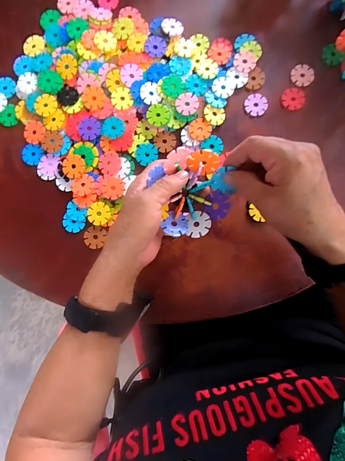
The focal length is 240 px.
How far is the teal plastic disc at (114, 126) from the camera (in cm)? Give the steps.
Opposite edges: (101, 127), (124, 127)
Physical span ≈ 3.3 cm
Span in pixels = 124 − 101 = 23 px
Depth = focal length × physical span ÷ span in pixels = 240 × 3.3 ÷ 23 = 34.4 cm
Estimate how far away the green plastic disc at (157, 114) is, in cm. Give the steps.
Opposite edges: (146, 115), (171, 115)
Physical span ≈ 3.5 cm
Span in pixels = 171 − 146 = 25 px
Depth = focal length × physical span ÷ span in pixels = 240 × 3.5 ÷ 25 = 33.6 cm
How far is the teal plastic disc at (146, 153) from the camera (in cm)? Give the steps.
Opposite edges: (145, 142), (145, 166)
Physical span ≈ 3.4 cm
Span in pixels = 166 − 142 = 24 px
Depth = focal length × physical span ÷ span in pixels = 240 × 3.4 ÷ 24 = 34.0 cm
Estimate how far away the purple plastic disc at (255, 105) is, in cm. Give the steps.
Opposite edges: (243, 105), (268, 105)
Physical span ≈ 3.5 cm
Span in pixels = 268 − 243 = 25 px
Depth = focal length × physical span ÷ span in pixels = 240 × 3.5 ÷ 25 = 33.6 cm
